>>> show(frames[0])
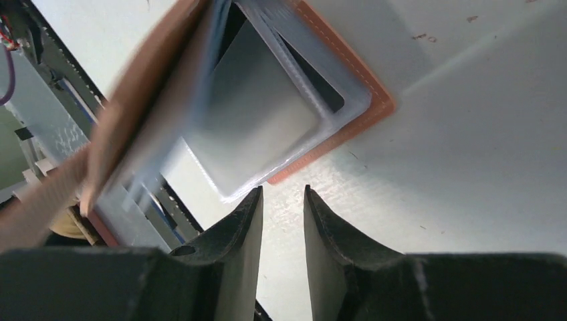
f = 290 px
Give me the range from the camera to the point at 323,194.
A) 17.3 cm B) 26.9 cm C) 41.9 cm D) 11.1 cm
A
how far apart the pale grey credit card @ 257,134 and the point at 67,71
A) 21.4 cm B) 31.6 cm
B
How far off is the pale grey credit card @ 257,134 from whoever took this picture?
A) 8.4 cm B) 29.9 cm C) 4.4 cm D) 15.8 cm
D
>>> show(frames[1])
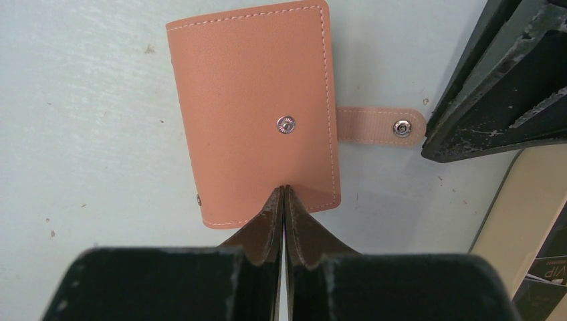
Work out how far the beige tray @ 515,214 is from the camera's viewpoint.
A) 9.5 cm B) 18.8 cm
B
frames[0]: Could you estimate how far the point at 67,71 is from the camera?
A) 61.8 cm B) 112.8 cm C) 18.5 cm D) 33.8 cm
D
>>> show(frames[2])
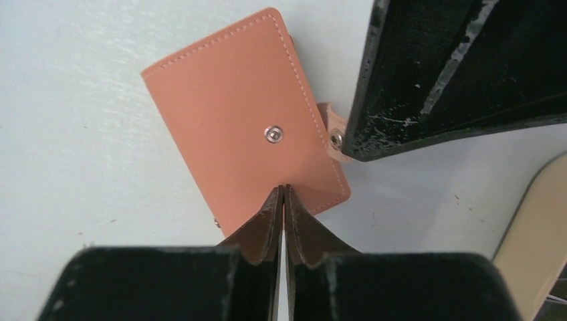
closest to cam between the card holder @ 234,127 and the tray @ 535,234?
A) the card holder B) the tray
A
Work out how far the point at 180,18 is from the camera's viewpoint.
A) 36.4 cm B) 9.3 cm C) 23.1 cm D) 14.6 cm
D
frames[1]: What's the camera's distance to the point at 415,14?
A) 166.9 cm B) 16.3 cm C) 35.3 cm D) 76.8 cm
B
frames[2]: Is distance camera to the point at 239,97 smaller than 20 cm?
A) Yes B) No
A
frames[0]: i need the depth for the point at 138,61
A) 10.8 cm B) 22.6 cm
A
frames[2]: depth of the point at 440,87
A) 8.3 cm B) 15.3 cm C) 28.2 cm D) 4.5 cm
A
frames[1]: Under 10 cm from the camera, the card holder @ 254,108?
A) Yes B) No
B
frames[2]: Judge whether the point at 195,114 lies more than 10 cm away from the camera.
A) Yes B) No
A
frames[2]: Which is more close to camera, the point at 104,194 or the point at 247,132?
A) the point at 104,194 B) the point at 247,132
B
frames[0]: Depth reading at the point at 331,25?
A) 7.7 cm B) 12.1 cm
B
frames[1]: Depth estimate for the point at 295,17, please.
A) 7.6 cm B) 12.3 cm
B
